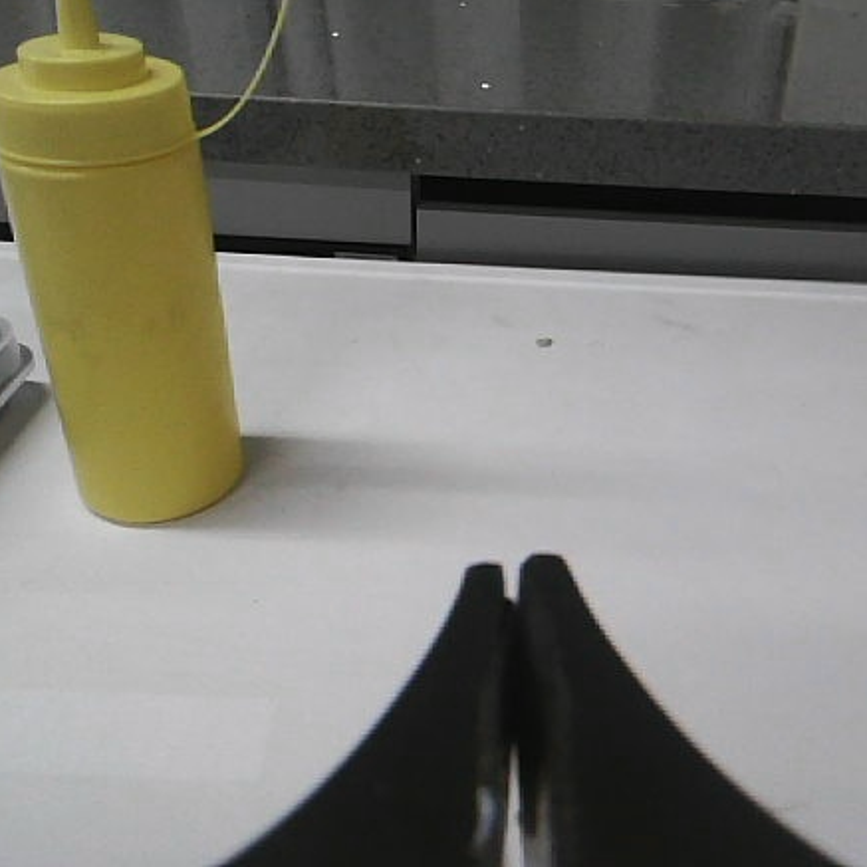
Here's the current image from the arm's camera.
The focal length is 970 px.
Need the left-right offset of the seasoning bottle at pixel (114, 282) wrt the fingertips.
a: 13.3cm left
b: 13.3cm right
a
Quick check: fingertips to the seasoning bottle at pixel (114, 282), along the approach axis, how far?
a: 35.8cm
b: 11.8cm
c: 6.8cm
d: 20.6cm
d
